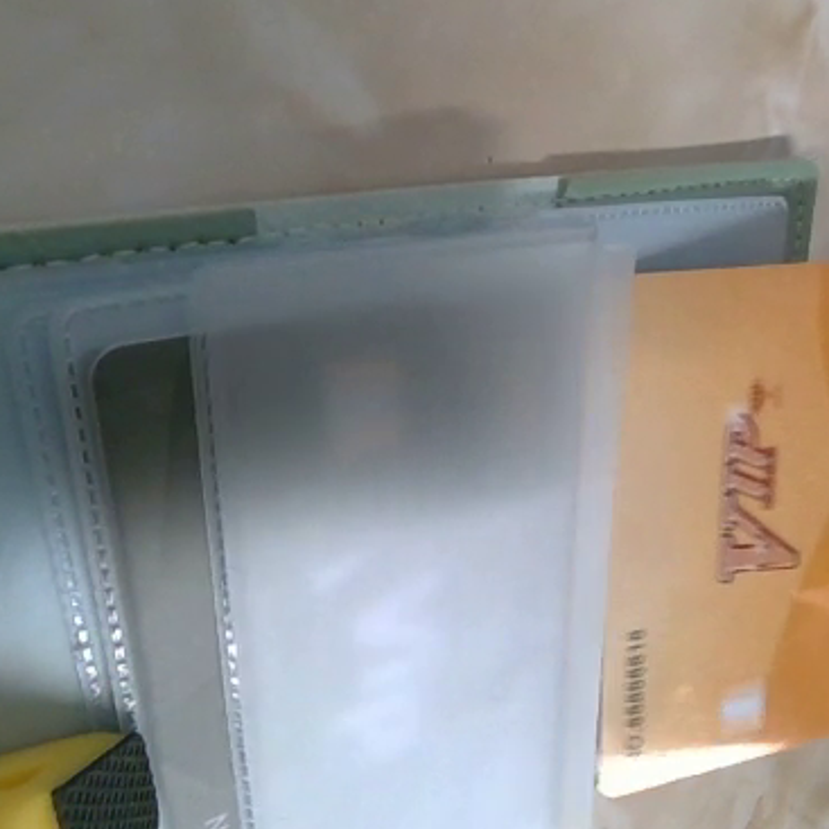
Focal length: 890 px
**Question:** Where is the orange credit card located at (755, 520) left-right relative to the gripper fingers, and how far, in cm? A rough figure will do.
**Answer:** 4 centimeters to the right to line up with the orange credit card located at (755, 520).

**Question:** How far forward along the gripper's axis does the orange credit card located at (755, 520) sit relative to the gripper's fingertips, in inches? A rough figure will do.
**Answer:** 2 inches in the pointing direction.

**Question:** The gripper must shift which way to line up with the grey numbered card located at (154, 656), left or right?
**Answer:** The grey numbered card located at (154, 656)? left.

